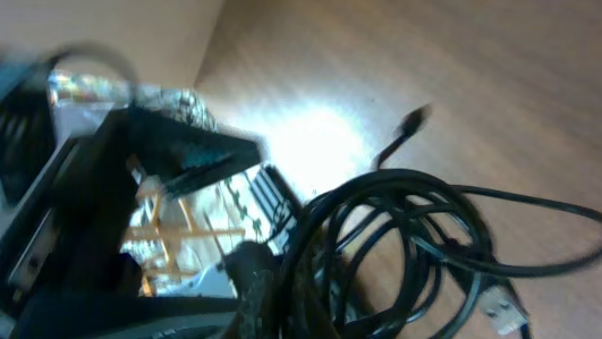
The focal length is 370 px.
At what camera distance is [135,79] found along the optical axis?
78.3cm

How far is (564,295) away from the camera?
35.1cm

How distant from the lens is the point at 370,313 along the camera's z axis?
50.6 cm

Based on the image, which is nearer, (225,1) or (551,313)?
(551,313)

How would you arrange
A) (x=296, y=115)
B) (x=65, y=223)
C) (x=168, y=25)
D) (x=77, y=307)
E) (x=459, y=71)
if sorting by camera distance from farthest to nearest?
1. (x=168, y=25)
2. (x=296, y=115)
3. (x=459, y=71)
4. (x=65, y=223)
5. (x=77, y=307)

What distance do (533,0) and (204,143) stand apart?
359 mm

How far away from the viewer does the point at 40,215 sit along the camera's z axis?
5.79 inches

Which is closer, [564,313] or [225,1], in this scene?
[564,313]

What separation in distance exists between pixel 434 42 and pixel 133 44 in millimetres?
589

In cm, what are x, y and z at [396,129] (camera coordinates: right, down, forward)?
(12.2, -5.1, 47.7)

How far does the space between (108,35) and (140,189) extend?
60.6cm

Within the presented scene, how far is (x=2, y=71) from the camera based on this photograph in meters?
0.115

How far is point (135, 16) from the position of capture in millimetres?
691

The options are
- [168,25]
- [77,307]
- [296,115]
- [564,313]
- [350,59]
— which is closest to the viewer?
[77,307]

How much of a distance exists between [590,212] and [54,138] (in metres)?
0.409

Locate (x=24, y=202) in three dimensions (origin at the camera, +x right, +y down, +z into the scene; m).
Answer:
(-0.109, 0.013, 0.139)

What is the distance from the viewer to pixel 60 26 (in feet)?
2.085

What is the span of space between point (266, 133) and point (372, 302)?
337 millimetres

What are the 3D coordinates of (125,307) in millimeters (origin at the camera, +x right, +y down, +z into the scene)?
(-59, 46, 122)

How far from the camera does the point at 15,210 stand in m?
0.138

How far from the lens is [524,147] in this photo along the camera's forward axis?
0.371 metres

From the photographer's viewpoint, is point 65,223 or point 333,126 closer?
point 65,223

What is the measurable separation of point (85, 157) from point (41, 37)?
635 mm
